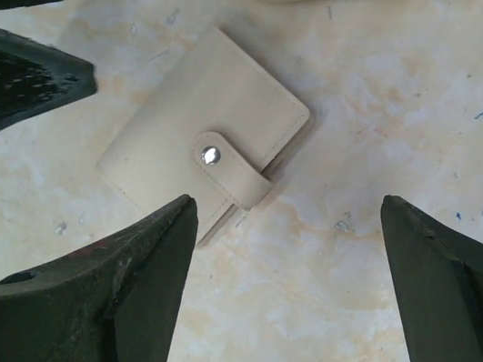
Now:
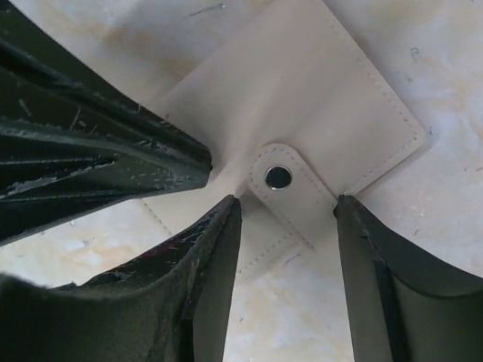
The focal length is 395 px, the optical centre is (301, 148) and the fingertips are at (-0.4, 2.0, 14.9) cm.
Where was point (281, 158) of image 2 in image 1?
[211, 141]
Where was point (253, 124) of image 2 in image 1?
[190, 121]
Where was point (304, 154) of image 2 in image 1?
[227, 136]
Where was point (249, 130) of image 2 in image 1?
[188, 125]
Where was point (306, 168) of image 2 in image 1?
[229, 147]
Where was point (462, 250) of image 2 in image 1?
[360, 194]
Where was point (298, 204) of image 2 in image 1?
[228, 174]
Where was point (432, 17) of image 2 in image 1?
[305, 34]
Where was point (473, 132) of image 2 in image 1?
[350, 106]
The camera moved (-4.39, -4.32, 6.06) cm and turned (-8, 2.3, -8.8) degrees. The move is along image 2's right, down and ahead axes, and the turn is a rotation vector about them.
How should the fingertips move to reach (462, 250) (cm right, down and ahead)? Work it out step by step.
In image 1: (360, 194)
Lens distortion: small
With the camera's turn undone = (360, 194) rotated by (8, -2.3, 8.8) degrees = (340, 146)
Shift in x = 340 − 462 = -122 px
Pixels from centre = 340 − 301 = 39 px
Depth = (focal length × move right − pixels from centre × move ahead) / shift = (395 × (-4.39) − 39 × 6.06) / (-122) = (-1734.05 − 236.34) / (-122) = -1970.39 / (-122) = 16.2 cm
Right of the camera = (x − centre x) × depth / focal length = (462 − 301) × 16.2 / 395 = 6.6 cm
Down from the camera = (y − centre y) × depth / focal length = (250 − 148) × 16.2 / 395 = 4.2 cm
From the fingertips = (right, down, depth) − fingertips = (6.6, 4.2, 16.2) − (-0.4, 2.0, 14.9) = (7.0, 2.2, 1.3) cm
Between the fingers? no
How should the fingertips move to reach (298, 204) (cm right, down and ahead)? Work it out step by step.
In image 1: (228, 174)
Lens distortion: small
With the camera's turn undone = (228, 174) rotated by (8, -2.3, 8.8) degrees = (212, 106)
Shift in y = 106 − 204 = -98 px
Pixels from centre = 106 − 148 = -42 px
Depth = (focal length × move down − pixels from centre × move ahead) / shift = (395 × (-4.32) − (-42) × 6.06) / (-98) = (-1706.4 − (-254.52)) / (-98) = -1451.88 / (-98) = 14.8 cm
Right of the camera = (x − centre x) × depth / focal length = (298 − 301) × 14.8 / 395 = -0.1 cm
Down from the camera = (y − centre y) × depth / focal length = (204 − 148) × 14.8 / 395 = 2.1 cm
From the fingertips = (right, down, depth) − fingertips = (-0.1, 2.1, 14.8) − (-0.4, 2.0, 14.9) = (0.3, 0.1, -0.1) cm
Between the fingers? yes
